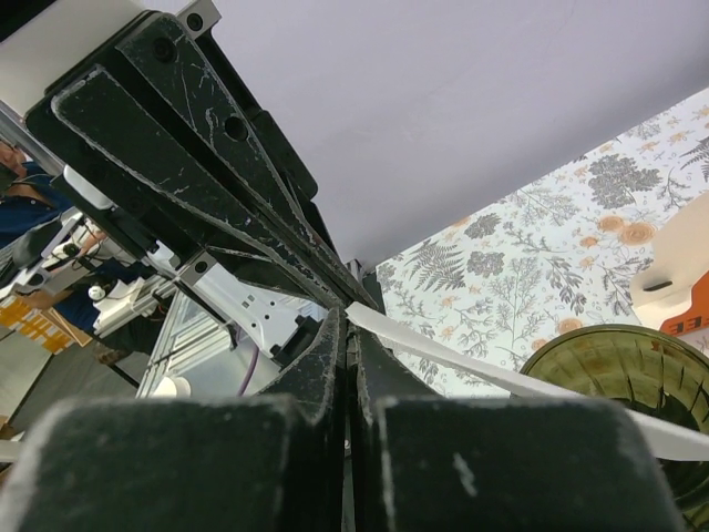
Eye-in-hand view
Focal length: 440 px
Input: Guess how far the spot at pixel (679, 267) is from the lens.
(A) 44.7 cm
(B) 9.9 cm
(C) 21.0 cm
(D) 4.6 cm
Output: A
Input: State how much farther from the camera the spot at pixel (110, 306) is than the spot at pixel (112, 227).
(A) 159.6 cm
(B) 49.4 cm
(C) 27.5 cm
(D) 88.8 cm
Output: D
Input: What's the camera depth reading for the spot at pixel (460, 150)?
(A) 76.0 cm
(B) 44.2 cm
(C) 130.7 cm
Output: A
